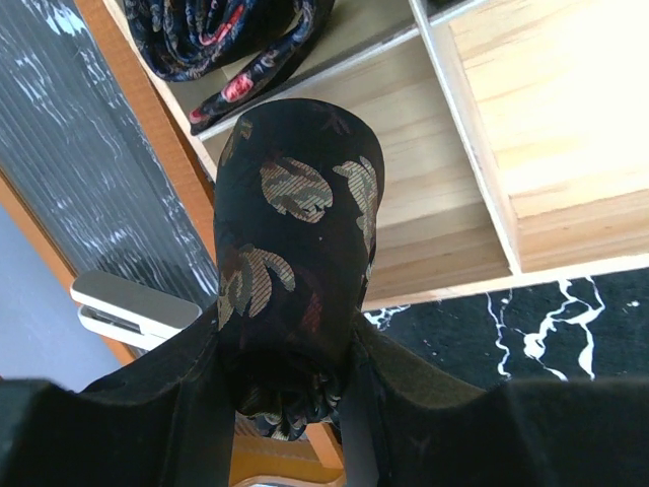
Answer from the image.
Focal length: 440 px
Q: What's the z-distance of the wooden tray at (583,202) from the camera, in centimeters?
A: roughly 21.0 centimeters
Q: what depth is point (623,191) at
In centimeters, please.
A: roughly 20.2 centimeters
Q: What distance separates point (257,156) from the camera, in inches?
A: roughly 4.7 inches
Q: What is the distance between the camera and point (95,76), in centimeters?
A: roughly 24.8 centimeters
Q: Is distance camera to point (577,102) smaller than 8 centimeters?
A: no
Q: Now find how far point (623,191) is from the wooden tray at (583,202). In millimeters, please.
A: roughly 15 millimeters
